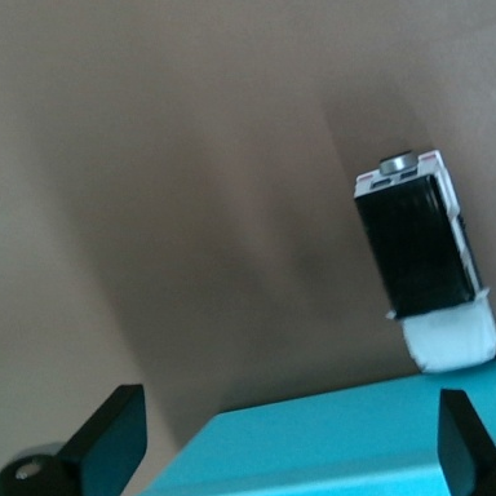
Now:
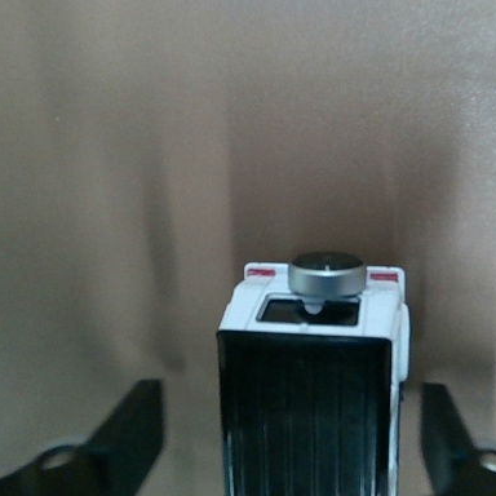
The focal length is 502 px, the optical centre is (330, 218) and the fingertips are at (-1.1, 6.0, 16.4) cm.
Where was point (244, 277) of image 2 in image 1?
[357, 182]
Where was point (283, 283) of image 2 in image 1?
[378, 175]
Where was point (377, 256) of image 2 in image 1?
[423, 150]
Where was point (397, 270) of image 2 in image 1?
[434, 152]
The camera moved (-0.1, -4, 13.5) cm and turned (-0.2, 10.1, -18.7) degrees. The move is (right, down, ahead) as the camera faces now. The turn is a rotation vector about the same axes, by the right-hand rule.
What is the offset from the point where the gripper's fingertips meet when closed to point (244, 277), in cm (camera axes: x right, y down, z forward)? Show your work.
Same point in image 1: (357, 182)
Lens distortion: small
With the camera's turn undone = (357, 182) rotated by (0.2, -10.1, 18.7) degrees = (280, 176)
Shift in y = 176 - 277 = -101 px
Pixels from centre = 176 - 218 = -42 px
Depth = (focal length * move down - pixels from centre * move ahead) / shift = (502 * (-4) - (-42) * 13.5) / (-101) = (-2008 - (-567)) / (-101) = -1441 / (-101) = 14.3 cm
Right of the camera = (x - centre x) * depth / focal length = (244 - 330) * 14.3 / 502 = -2.4 cm
Down from the camera = (y - centre y) * depth / focal length = (277 - 218) * 14.3 / 502 = 1.7 cm
Offset = (right, down, depth) - fingertips = (-2.4, 1.7, 14.3) - (-1.1, 6.0, 16.4) = (-1.3, -4.3, -2.1) cm
If I closed now, would that point be between the fingertips? no
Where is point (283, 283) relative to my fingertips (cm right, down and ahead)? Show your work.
Same point in image 1: (378, 175)
Lens distortion: small
With the camera's turn undone = (378, 175) rotated by (0.2, -10.1, 18.7) degrees = (302, 177)
Shift in y = 177 - 283 = -106 px
Pixels from centre = 177 - 218 = -41 px
Depth = (focal length * move down - pixels from centre * move ahead) / shift = (502 * (-4) - (-41) * 13.5) / (-106) = (-2008 - (-553.5)) / (-106) = -1454.5 / (-106) = 13.7 cm
Right of the camera = (x - centre x) * depth / focal length = (283 - 330) * 13.7 / 502 = -1.3 cm
Down from the camera = (y - centre y) * depth / focal length = (283 - 218) * 13.7 / 502 = 1.8 cm
Offset = (right, down, depth) - fingertips = (-1.3, 1.8, 13.7) - (-1.1, 6.0, 16.4) = (-0.2, -4.2, -2.7) cm
If I closed now, would that point be between the fingertips? no
